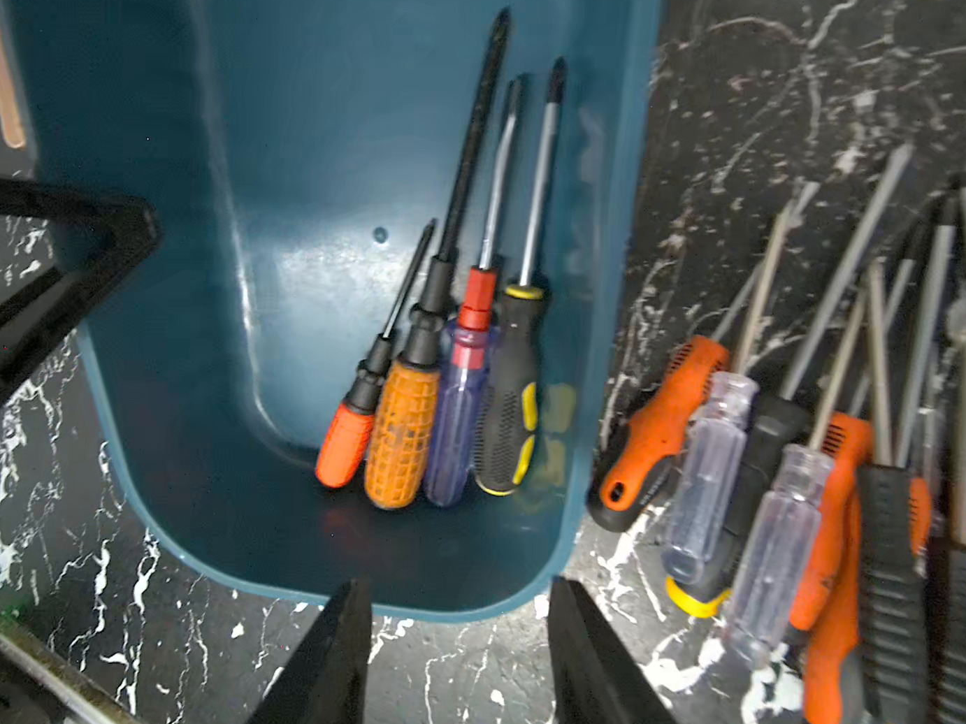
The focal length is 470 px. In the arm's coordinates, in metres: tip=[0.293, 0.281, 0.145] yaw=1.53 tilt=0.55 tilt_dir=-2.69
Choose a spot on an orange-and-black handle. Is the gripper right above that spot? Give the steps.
Orange-and-black handle: pixel (642, 475)
Spot straight below the gripper: (533, 479)
Offset right in the picture: about 0.041 m
Offset up in the picture: about 0.002 m
Picture right, in the arm's axes = (cos(yaw), sin(yaw)) = (cos(1.53), sin(1.53)) = (0.041, 0.999)
Picture up, in the arm's axes = (-sin(yaw), cos(yaw)) = (-0.999, 0.041)
Move = offset right * picture right + offset up * picture up = 0.041 * (0.041, 0.999) + 0.002 * (-0.999, 0.041) = (0.000, 0.041) m
Target = tip + move = (0.293, 0.281) + (0.000, 0.041) = (0.293, 0.322) m
Length of the move = sqrt(0.000^2 + 0.041^2) = 0.041 m
Lined up (within 0.02 m)? 0.041 >= 0.02, so no
